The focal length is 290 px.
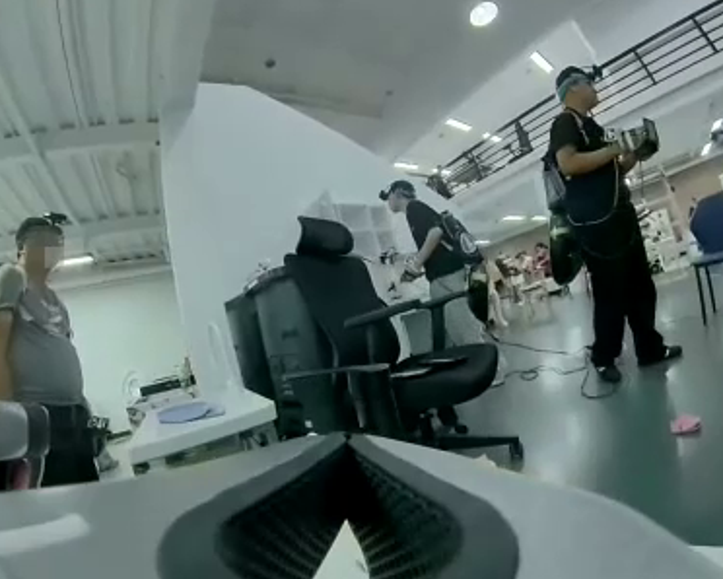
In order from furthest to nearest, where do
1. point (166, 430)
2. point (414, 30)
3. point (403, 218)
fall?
point (414, 30) → point (403, 218) → point (166, 430)

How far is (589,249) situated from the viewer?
1.295 metres

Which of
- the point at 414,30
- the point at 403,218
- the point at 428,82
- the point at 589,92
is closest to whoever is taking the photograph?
the point at 589,92

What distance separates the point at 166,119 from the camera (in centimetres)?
153.4

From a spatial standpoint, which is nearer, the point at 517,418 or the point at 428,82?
the point at 517,418

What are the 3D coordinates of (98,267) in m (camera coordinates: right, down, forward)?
(-3.977, -0.360, 3.526)

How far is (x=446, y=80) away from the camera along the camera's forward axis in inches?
213.91

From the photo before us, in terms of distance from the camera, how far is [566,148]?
46.65 inches

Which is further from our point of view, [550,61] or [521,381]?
[550,61]

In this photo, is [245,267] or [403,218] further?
[403,218]

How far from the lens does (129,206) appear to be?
2.730 metres

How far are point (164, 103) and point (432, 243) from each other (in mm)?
1990

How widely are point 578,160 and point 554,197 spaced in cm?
27.7

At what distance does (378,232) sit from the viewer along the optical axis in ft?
10.094

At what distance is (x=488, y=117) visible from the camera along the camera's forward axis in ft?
20.237

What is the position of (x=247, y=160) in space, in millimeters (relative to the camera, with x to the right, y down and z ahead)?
(-1071, -1236, 2561)

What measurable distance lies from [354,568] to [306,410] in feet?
3.763

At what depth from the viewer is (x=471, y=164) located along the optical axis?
5.908 m

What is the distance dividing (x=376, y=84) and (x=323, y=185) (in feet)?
13.256

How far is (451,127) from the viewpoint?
6.728 metres

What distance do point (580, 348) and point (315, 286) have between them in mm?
2083

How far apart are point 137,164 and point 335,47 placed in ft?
13.286

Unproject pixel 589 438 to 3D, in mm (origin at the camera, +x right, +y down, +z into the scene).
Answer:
(889, 568, 908)
